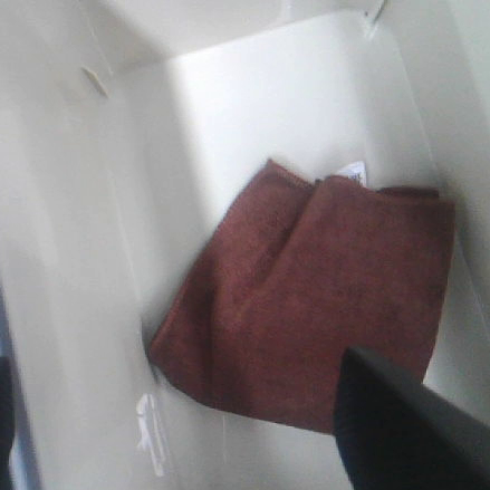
[request] Compared to 40 centimeters, is the folded dark red towel located at (304,313) wider? Return a boolean.
[reply] False
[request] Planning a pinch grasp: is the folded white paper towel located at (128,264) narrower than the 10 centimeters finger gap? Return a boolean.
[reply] This photo doesn't show any folded white paper towel.
